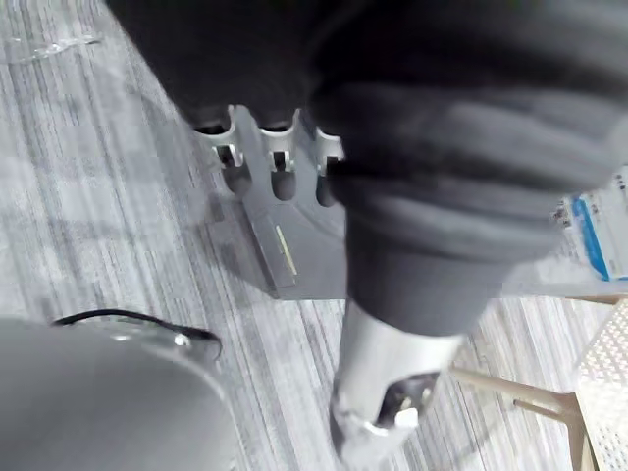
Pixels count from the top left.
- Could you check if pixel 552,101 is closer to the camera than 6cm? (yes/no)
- Yes
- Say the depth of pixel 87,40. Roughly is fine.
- 52cm
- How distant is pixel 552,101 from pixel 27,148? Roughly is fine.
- 66cm
